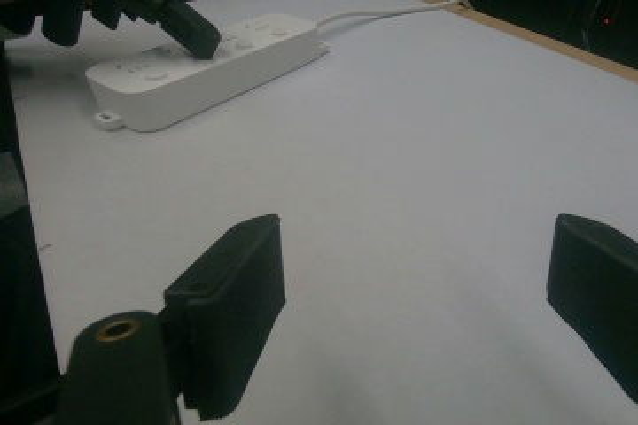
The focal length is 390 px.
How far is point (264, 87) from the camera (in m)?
0.340
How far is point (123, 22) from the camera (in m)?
0.439
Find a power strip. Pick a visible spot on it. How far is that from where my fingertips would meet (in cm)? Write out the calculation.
Where the fingertips would meet: at (405, 241), depth ≈ 11.2 cm
Power strip: at (155, 85), depth ≈ 27.1 cm
Ahead = object depth − fingertip depth = 27.1 − 11.2 = 15.9 cm
Right of the fingertips ≈ -16.5 cm
Down from the fingertips ≈ -9.9 cm
Total distance = √(ahead² + right² + down²) = √(15.9² + (-16.5)² + (-9.9)²) = 25.0 cm
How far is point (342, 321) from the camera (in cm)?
17.6
